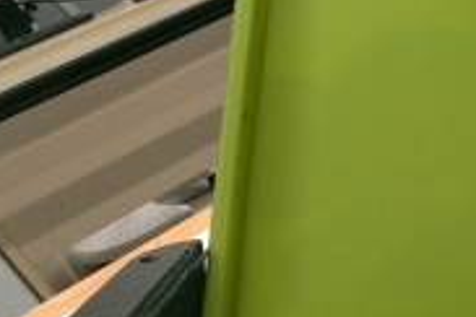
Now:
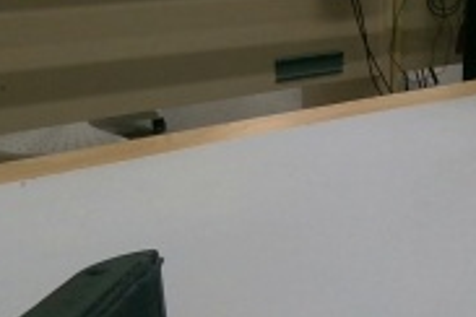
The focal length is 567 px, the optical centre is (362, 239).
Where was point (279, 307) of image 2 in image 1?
out of view
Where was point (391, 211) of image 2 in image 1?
hidden
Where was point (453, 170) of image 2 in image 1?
hidden
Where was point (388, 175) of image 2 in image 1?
hidden
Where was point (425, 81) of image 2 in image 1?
hidden
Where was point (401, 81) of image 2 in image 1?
hidden
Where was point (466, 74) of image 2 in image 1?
out of view
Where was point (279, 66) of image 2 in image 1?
hidden
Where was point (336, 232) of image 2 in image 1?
out of view
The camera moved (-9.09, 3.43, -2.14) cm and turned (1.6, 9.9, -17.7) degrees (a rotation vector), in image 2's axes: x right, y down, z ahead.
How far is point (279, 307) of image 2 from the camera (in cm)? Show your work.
Same point in image 1: out of view, so can't triangulate
Estimated depth ≈ 25.5 cm
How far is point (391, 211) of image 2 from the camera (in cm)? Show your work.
Same point in image 1: hidden, so can't triangulate
Estimated depth ≈ 33.7 cm
